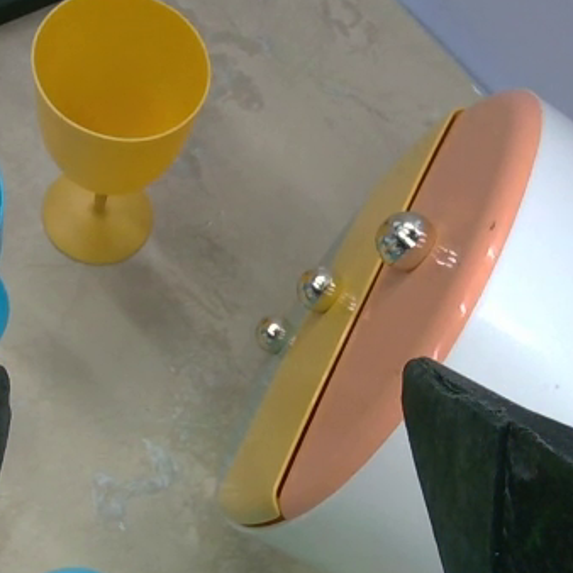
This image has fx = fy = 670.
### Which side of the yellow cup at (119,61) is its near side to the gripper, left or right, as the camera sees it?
Right

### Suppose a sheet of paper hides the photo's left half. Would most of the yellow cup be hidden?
Yes

